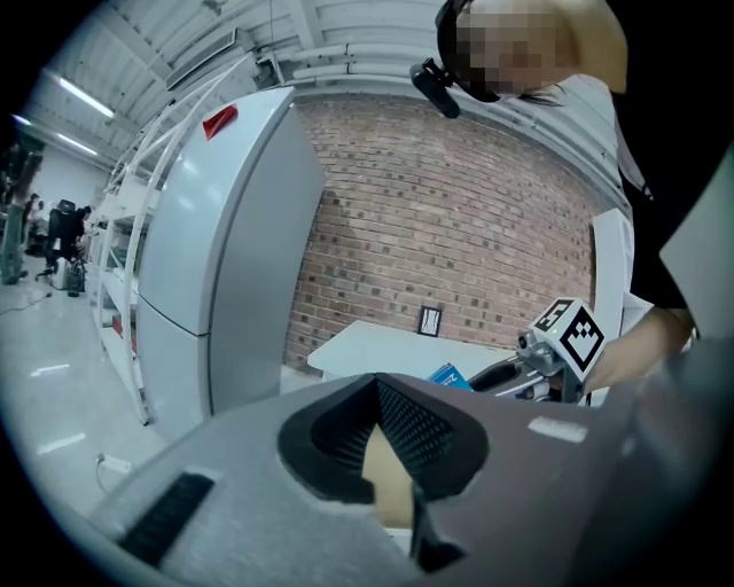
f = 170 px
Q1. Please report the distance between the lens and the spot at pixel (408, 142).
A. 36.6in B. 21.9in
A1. A. 36.6in

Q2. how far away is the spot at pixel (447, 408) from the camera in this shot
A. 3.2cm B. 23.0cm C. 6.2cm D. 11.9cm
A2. C. 6.2cm

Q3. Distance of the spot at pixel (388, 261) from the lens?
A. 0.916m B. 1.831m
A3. A. 0.916m

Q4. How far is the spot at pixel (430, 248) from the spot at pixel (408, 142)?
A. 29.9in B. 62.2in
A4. A. 29.9in

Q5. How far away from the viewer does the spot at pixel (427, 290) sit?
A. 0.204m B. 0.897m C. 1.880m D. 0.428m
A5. B. 0.897m

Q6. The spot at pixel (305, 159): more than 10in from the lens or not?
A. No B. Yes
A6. B. Yes

